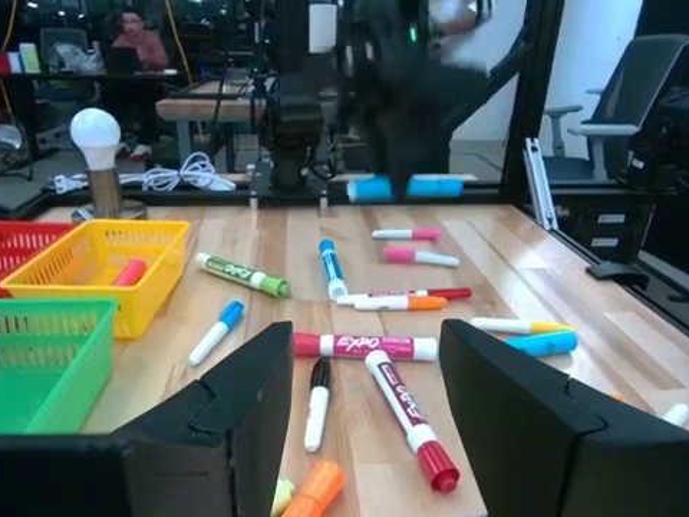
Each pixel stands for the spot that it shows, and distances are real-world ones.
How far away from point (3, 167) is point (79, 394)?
4.235m

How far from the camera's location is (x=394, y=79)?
1.175 feet

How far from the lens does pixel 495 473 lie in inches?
3.20

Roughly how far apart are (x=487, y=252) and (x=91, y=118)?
52.6 cm

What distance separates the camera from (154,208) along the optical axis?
69.4cm

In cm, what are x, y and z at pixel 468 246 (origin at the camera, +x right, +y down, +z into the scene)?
(15.9, -1.6, 60.4)

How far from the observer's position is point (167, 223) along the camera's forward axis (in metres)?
0.487

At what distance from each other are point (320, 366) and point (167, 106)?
72.01 inches

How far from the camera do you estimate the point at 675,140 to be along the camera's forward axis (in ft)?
2.433

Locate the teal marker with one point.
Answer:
[414, 187]

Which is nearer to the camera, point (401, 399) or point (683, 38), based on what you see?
point (401, 399)

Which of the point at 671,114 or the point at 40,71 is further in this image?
the point at 40,71

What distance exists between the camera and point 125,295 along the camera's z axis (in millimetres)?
356

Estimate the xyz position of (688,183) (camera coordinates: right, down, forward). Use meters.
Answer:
(0.564, -0.124, 0.776)

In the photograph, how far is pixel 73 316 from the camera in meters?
0.337

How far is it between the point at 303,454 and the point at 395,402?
0.070m

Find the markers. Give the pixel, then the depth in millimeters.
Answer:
[361,345], 372 millimeters

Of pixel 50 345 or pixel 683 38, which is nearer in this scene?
pixel 50 345

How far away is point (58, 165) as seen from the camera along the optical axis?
12.508 feet
